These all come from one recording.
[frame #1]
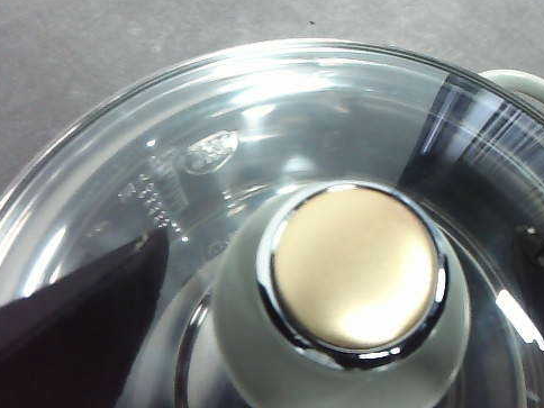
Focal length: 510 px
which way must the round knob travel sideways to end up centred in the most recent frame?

left

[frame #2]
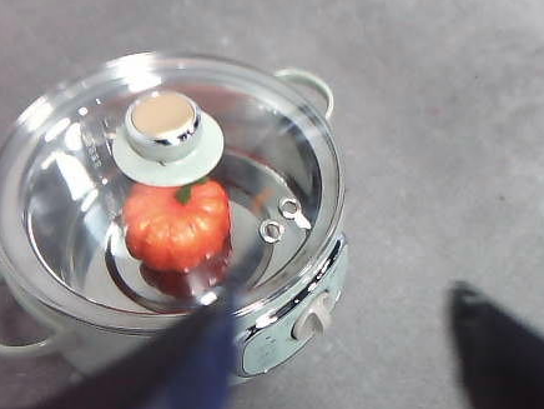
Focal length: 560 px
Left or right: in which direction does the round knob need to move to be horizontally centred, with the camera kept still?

right

